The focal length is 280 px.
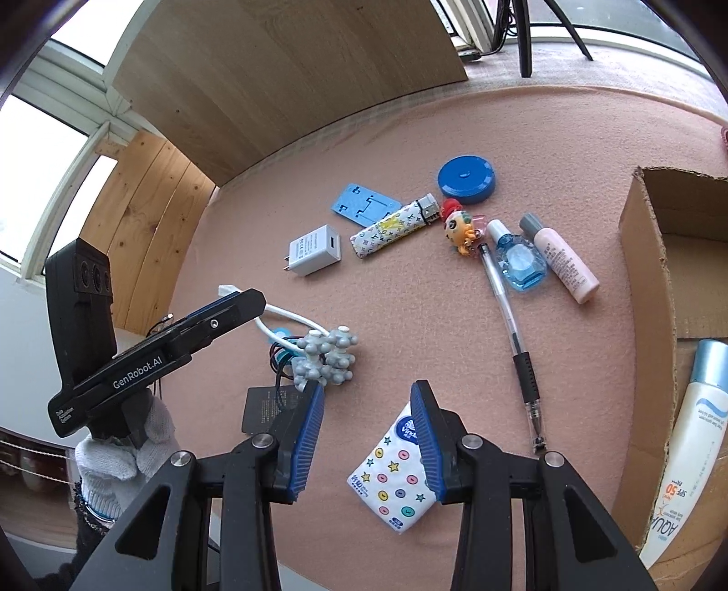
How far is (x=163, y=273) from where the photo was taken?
47.3cm

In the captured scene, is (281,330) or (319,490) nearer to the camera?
(319,490)

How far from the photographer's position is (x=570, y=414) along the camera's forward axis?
0.13 meters

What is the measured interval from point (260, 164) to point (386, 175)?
0.32 meters

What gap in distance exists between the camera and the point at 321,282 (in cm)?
26.4

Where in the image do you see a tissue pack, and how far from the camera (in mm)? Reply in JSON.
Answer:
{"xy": [396, 482], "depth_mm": 147}

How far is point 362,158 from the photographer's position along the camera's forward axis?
0.956 ft

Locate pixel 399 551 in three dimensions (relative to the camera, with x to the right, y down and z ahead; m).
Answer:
(0.025, 0.174, 0.153)

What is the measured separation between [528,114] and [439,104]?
0.343 feet

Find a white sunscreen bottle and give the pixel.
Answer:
(692, 455)

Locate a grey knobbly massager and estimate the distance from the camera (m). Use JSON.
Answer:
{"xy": [328, 359], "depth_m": 0.209}

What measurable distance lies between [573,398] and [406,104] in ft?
1.23

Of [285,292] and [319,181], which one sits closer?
[285,292]

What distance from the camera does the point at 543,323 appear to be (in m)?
0.16

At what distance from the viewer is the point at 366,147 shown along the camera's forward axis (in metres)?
0.29

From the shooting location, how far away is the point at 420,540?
5.87 inches

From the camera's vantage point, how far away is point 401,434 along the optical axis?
15.6 centimetres

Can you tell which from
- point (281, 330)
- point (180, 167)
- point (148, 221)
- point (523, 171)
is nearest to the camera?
point (523, 171)

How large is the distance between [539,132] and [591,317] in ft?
0.59

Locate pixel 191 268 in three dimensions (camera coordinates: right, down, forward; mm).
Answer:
(-337, -92, 465)
